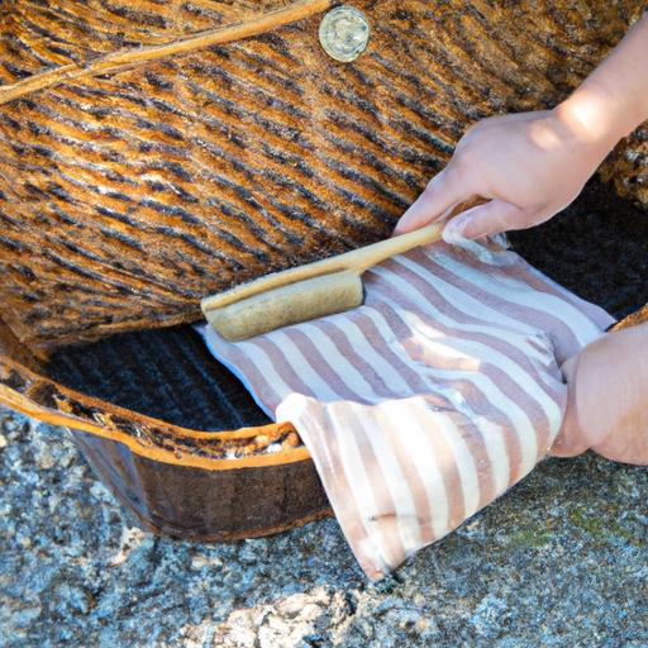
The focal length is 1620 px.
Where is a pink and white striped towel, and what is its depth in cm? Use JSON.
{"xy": [424, 391], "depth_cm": 106.9}
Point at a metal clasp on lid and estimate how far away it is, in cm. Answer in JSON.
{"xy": [344, 33], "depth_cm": 109.5}
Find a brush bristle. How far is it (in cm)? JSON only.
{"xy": [287, 305], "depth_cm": 112.1}
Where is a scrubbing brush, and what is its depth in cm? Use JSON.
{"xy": [305, 289], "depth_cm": 112.2}
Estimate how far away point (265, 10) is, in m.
1.077
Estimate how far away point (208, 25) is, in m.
1.073
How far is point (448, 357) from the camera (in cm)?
109.5
